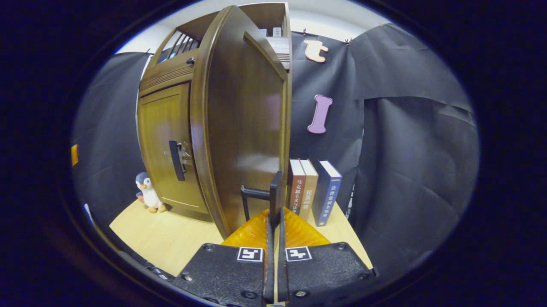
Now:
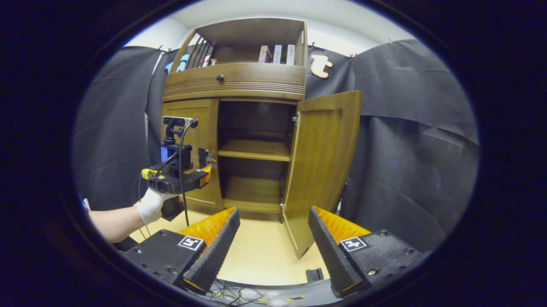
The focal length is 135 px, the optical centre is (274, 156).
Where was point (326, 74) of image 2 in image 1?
[323, 58]
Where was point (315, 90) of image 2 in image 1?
[313, 74]
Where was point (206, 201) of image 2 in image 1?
[189, 204]
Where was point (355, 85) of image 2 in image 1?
[356, 68]
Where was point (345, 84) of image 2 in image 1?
[345, 68]
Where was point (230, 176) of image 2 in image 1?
hidden
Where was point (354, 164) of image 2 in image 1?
[365, 155]
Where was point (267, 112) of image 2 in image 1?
hidden
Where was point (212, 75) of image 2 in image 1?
[183, 61]
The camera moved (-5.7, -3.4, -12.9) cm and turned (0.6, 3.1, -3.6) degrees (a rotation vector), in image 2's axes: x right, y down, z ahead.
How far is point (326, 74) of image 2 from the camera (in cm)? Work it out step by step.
Same point in image 1: (323, 58)
Lens distortion: too large to triangulate
Estimated depth ≈ 85.4 cm
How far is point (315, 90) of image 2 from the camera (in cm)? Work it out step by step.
Same point in image 1: (313, 74)
Lens distortion: too large to triangulate
Estimated depth ≈ 89.1 cm
